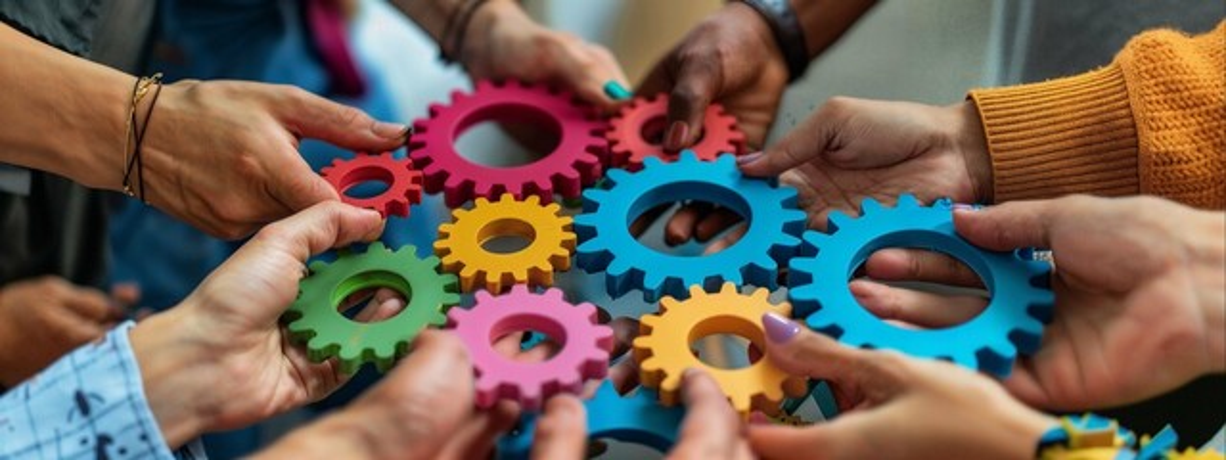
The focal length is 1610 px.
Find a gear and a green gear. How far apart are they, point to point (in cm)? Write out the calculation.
Gear: pixel (920, 232), depth ≈ 81.4 cm
Green gear: pixel (368, 336), depth ≈ 77.5 cm
Offset in the image plane ≈ 27.8 cm
Depth offset = 81.4 − 77.5 = 3.9 cm
Straight-line distance = √(offset in the image plane² + depth offset²) = √(27.8² + 3.9²) = 28.1 cm
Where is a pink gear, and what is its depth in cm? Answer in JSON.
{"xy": [508, 179], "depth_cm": 88.0}
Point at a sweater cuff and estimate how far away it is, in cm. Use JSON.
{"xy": [1062, 137], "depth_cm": 85.4}
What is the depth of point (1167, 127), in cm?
81.5
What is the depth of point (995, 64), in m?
1.003
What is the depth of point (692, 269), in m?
0.812
